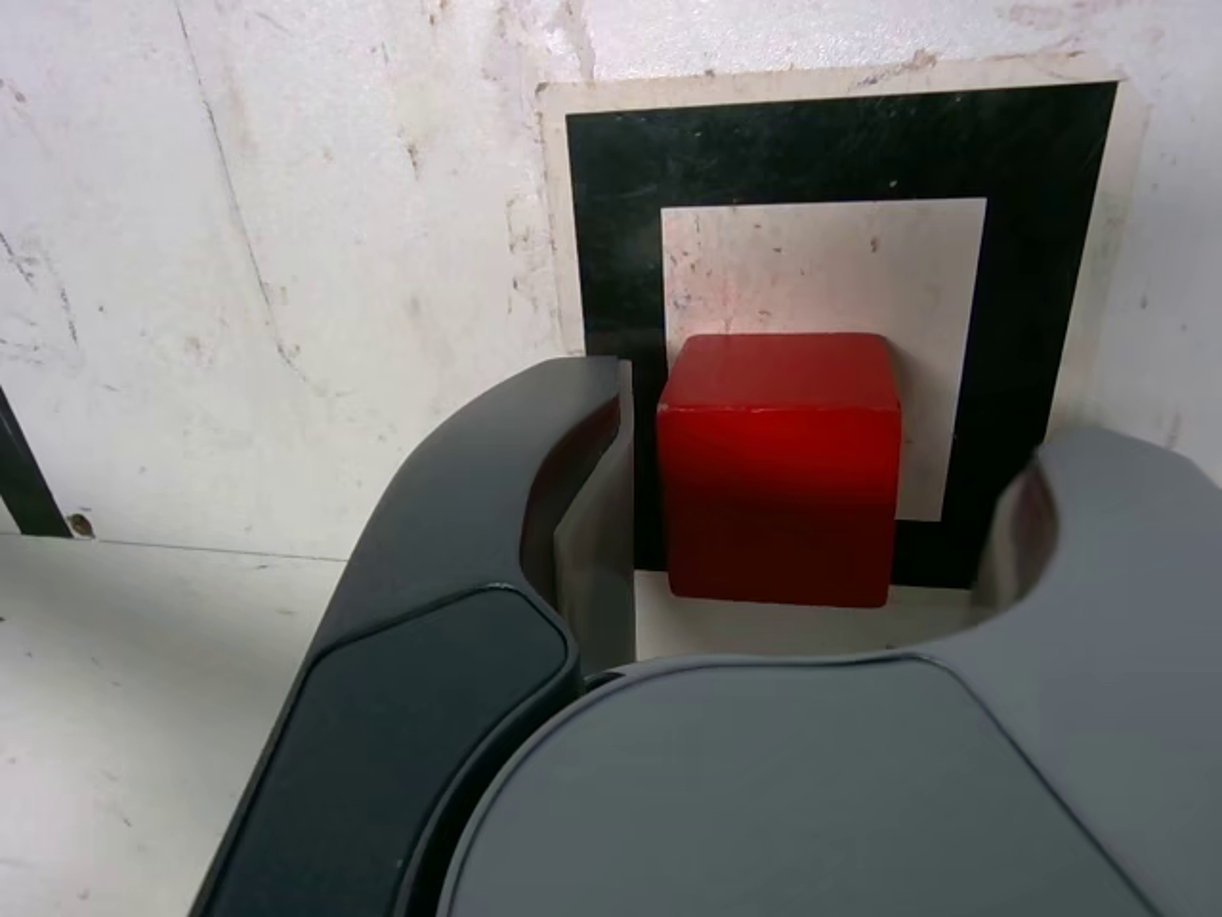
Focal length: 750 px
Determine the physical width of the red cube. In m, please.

0.038

